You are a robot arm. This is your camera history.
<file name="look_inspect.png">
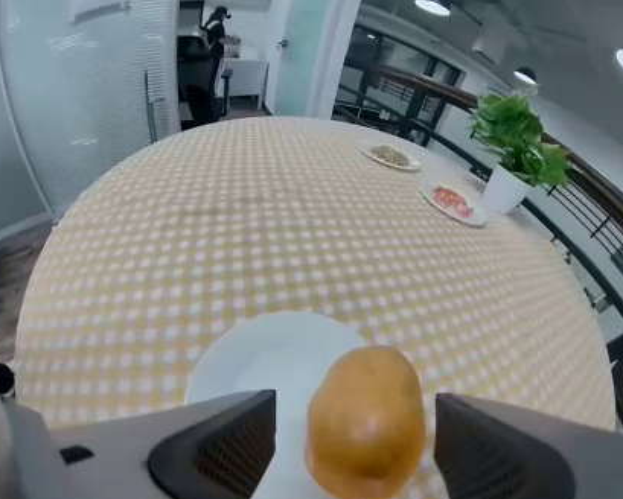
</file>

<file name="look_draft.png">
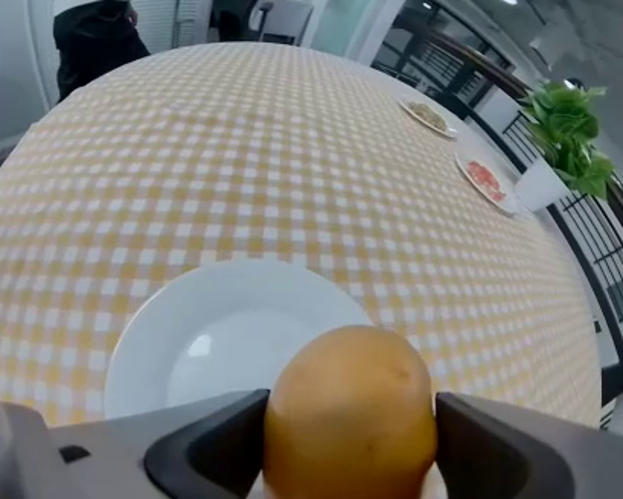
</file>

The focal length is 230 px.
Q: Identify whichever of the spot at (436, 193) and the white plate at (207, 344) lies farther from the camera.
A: The spot at (436, 193)
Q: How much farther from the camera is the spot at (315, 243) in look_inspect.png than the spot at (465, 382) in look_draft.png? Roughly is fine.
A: 144 mm
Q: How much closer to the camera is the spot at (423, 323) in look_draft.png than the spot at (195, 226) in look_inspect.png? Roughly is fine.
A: 122 mm
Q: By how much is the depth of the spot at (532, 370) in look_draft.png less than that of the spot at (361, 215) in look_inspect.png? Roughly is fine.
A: 182 mm
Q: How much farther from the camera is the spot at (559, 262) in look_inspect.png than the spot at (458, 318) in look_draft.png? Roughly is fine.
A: 203 mm
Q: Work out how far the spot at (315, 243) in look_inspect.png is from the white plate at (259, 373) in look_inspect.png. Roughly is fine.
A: 160 mm
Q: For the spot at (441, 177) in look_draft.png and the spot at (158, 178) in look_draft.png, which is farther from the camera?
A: The spot at (441, 177) in look_draft.png
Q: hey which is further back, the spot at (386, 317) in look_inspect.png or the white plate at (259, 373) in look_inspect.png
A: The spot at (386, 317) in look_inspect.png
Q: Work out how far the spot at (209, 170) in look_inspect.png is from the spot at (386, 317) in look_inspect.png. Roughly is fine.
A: 354 mm
